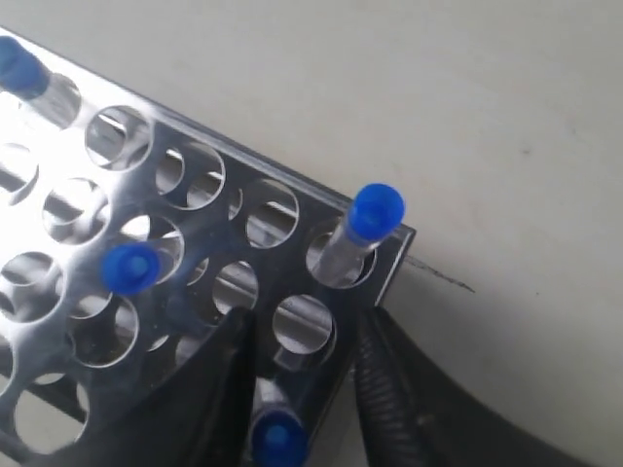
[request] Suppose a hand passes sideways just in front of the lens, blocking the blue-capped tube at (375, 213) later than the blue cap at (130, 267). From which side, right or left, did it enter? Return JSON.
[reply] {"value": "left"}
[request] If a bug swapped left and right in a detector, which object would it wrongly call the right one, the blue-capped tube at (375, 213) or the blue cap at (130, 267)? Return JSON.
[reply] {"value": "the blue cap"}
